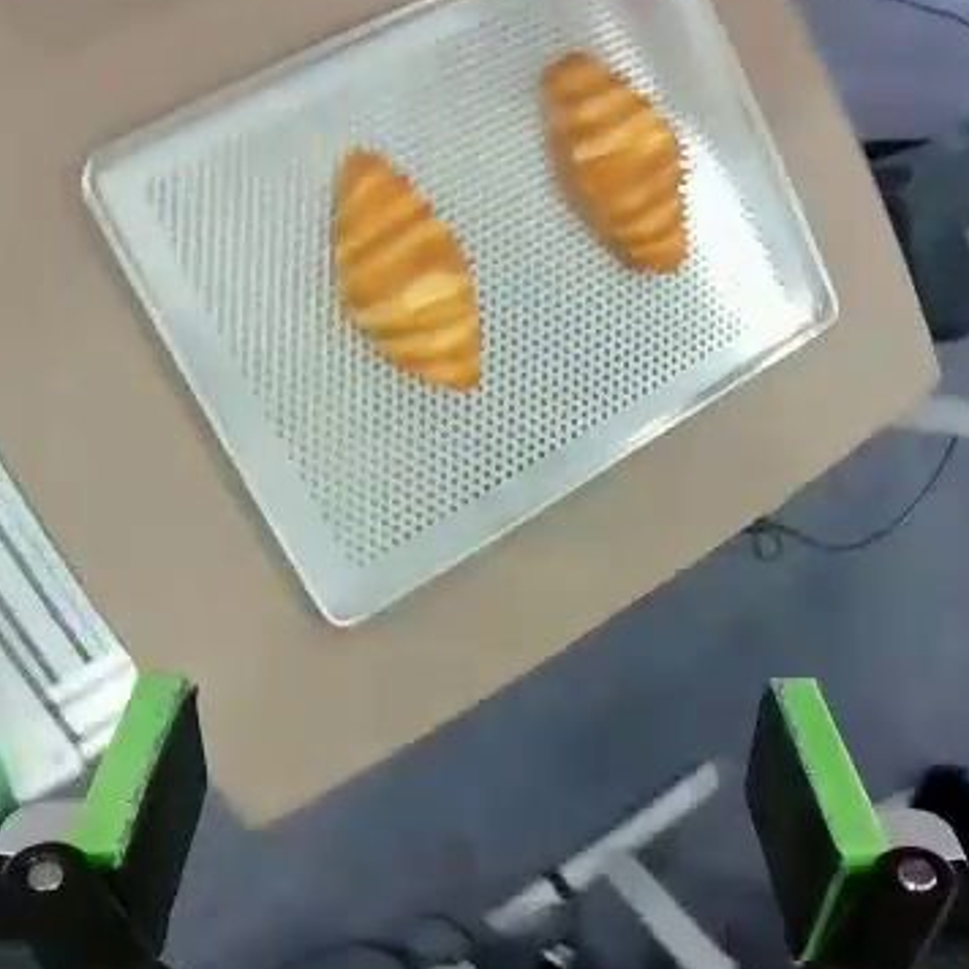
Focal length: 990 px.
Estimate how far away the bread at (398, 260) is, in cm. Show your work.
Actual size ≈ 12.9 cm
Opposite edges: (375, 154), (426, 380)
Size in pixels = √((426 - 375)² + (380 - 154)²) = 232 px
Depth = focal length · actual size / size in pixels = 990 · 12.9 / 232 = 55.0 cm
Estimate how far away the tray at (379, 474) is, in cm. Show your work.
Actual size ≈ 30.9 cm
Opposite edges: (361, 27), (587, 480)
Size in pixels = √((587 - 361)² + (480 - 27)²) = 506 px
Depth = focal length · actual size / size in pixels = 990 · 30.9 / 506 = 60.5 cm
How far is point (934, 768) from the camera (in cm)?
194.0
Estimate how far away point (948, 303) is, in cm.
128.4
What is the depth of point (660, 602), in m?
1.650
